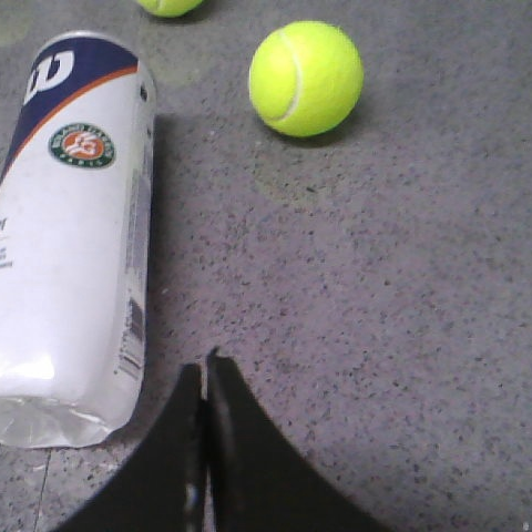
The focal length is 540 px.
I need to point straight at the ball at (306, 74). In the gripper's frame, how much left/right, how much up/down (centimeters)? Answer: The gripper should go 5.6 centimeters right and 5.8 centimeters up.
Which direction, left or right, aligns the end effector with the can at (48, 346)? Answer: I'm going with left.
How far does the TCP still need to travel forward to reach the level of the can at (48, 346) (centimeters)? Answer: Approximately 5.7 centimeters.
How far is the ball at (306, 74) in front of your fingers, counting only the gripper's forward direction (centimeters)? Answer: Estimated 20.9 centimeters.
